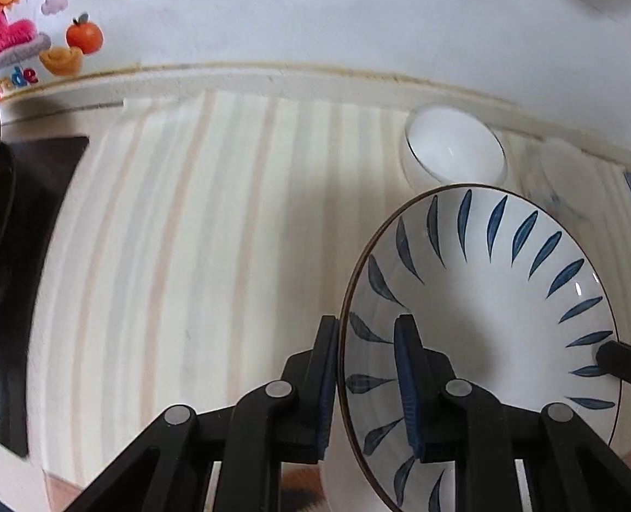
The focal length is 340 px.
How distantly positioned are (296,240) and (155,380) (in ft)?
0.64

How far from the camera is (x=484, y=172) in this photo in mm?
319

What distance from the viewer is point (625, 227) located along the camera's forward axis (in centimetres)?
37.2

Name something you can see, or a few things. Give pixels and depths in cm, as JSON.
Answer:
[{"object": "striped counter", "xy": [188, 216], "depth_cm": 32.7}]

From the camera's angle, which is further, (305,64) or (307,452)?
(305,64)

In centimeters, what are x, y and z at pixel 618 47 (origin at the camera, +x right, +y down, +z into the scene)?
(37.9, -26.8, 22.5)

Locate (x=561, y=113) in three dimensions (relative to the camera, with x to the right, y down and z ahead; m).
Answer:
(0.366, -0.216, 0.366)

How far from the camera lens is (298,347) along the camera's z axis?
0.953 feet

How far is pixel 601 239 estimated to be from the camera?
359 millimetres

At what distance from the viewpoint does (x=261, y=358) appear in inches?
11.22

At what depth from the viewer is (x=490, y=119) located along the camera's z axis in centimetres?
39.4

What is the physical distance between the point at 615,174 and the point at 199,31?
0.71 meters

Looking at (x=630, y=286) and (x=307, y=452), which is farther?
(x=630, y=286)

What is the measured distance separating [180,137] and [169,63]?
0.362 ft

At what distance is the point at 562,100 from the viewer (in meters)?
0.34

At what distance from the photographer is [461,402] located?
0.226 ft

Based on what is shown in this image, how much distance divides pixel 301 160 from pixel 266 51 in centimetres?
14.7

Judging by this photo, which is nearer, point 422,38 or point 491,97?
point 422,38
